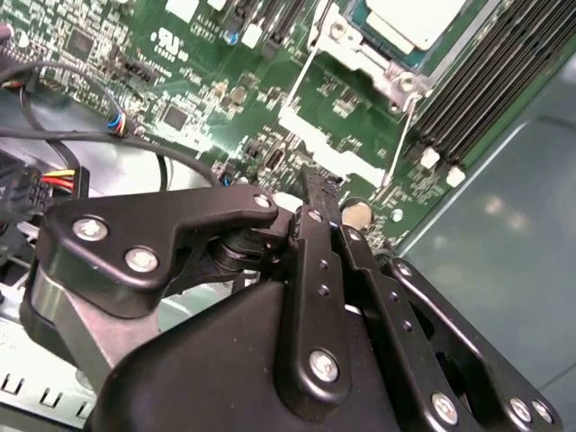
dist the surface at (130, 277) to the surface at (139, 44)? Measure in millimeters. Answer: 162 mm.
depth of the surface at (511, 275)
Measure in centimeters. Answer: 15.9 cm.
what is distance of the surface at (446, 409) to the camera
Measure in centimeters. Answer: 6.7 cm.
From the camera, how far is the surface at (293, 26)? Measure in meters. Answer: 0.182 m.
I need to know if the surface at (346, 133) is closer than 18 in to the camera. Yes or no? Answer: Yes.
